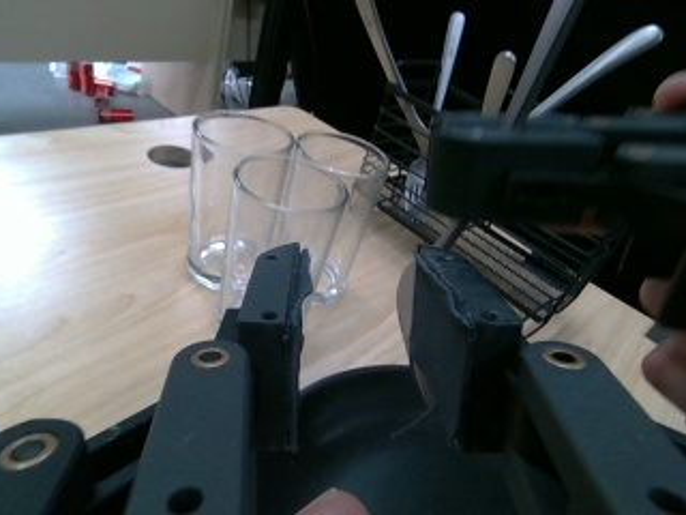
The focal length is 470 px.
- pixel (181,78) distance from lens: 203.8 centimeters.
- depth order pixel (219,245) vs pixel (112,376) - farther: Pixel (219,245).
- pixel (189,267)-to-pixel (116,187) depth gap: 6.4 centimeters.
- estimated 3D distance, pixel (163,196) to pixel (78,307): 14.9 centimeters.
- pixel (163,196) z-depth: 40.2 centimeters.
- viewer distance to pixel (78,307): 27.9 centimeters.
